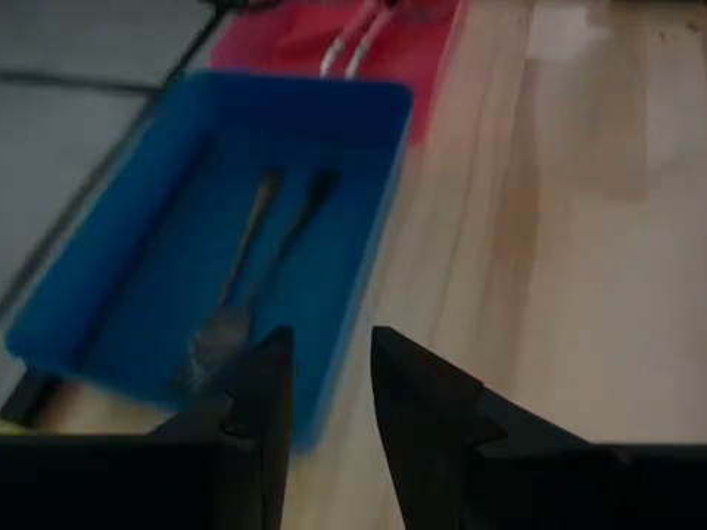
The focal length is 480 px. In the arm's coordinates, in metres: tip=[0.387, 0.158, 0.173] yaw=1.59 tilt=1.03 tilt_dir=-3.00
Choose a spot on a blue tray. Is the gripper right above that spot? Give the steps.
Blue tray: pixel (124, 299)
Spot straight below the gripper: (384, 513)
Error right in the image ≈ -0.169 m
Error up in the image ≈ 0.142 m
Image right, in the arm's axes = (cos(yaw), sin(yaw)) = (cos(1.59), sin(1.59)) = (-0.019, 1.000)
Image up, in the arm's axes = (-sin(yaw), cos(yaw)) = (-1.000, -0.019)
Move = error right · image right + error up · image up = -0.169 · (-0.019, 1.000) + 0.142 · (-1.000, -0.019) = (-0.139, -0.172) m
New position = tip + move = (0.387, 0.158) + (-0.139, -0.172) = (0.248, -0.014) m
Length of the move = √((-0.139)² + (-0.172)²) = 0.221 m
Lined up (within 0.02 m)? 0.221 ≥ 0.02, so no
